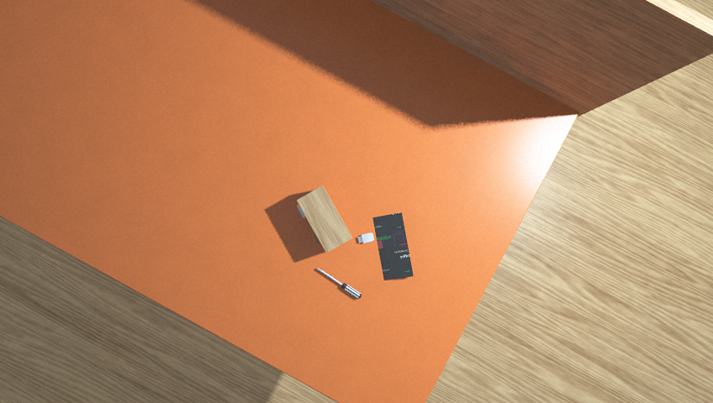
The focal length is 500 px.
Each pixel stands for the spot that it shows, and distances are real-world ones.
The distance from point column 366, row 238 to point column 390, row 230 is 5.9 centimetres.
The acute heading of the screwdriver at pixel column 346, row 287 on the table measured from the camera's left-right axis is 34 deg.
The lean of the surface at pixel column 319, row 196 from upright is 90 deg.
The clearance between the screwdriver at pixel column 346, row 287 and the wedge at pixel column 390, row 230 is 6.1 centimetres.
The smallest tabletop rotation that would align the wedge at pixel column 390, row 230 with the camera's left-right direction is 80 deg.
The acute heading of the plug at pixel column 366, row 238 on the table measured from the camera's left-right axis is 13 deg.
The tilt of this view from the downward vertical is 2 deg.
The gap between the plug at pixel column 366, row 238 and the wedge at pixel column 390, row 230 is 0.6 centimetres.
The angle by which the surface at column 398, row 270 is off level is 19 deg.
